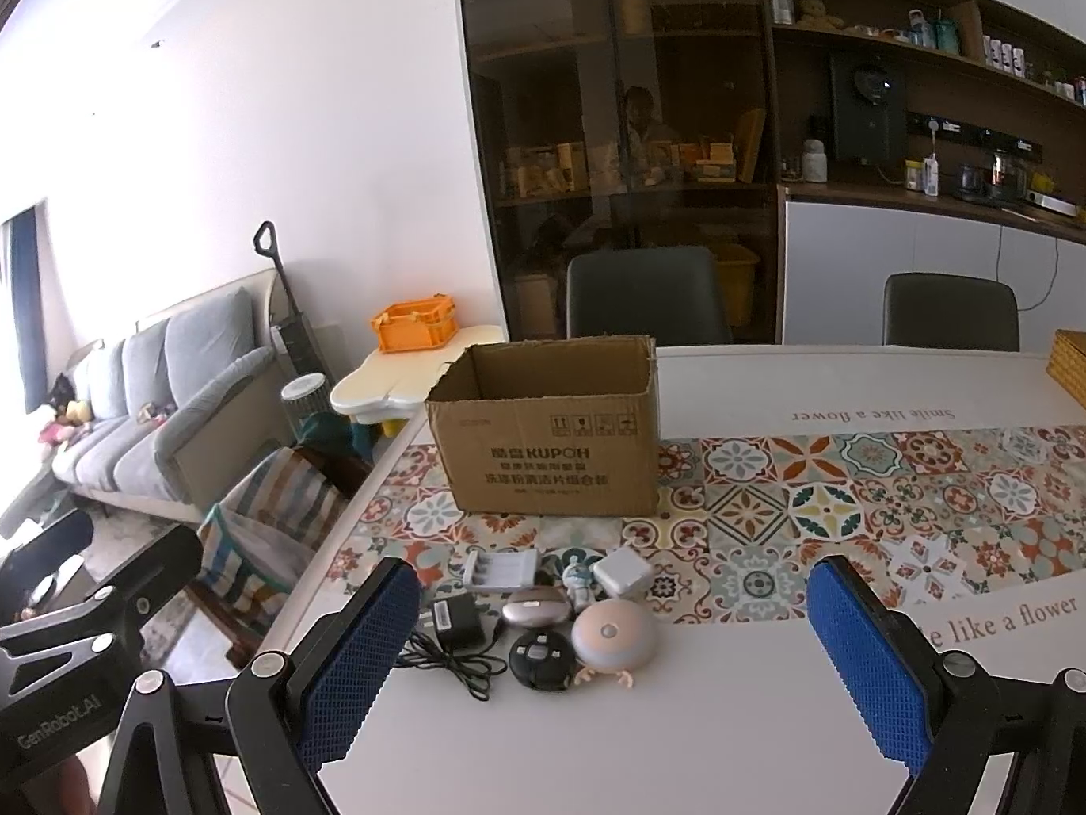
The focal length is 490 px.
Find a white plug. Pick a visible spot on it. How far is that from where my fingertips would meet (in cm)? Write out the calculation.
Where the fingertips would meet: at (617, 559), depth ≈ 12.9 cm
White plug: at (623, 573), depth ≈ 43.1 cm
Forward = object depth − fingertip depth = 43.1 − 12.9 = 30.2 cm
Right of the fingertips ≈ 0.7 cm
Down from the fingertips ≈ 9.9 cm
Total distance = √(forward² + right² + down²) = √(30.2² + 0.7² + 9.9²) = 31.8 cm
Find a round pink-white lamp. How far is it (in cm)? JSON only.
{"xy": [612, 633], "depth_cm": 37.1}
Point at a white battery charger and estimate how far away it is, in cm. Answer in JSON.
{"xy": [501, 568], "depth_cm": 47.5}
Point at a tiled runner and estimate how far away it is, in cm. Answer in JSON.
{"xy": [844, 504], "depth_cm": 50.8}
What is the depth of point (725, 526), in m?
0.506
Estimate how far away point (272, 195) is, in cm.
161.9
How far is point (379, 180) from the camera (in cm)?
159.5
